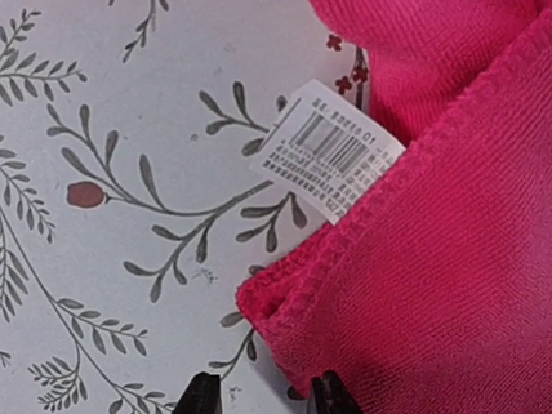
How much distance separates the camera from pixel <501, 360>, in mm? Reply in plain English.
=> It's 98 mm away.
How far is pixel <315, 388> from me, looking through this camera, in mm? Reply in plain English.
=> The camera is 89 mm from pixel <315, 388>.
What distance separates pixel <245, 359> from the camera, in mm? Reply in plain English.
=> Roughly 114 mm from the viewpoint.
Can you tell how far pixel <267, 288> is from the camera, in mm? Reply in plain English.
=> 107 mm or so.
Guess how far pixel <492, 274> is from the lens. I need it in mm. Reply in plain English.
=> Pixel <492, 274> sits about 88 mm away.
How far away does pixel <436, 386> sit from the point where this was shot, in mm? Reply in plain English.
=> Depth: 100 mm.
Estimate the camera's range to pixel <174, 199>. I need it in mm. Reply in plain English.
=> I'd estimate 107 mm.
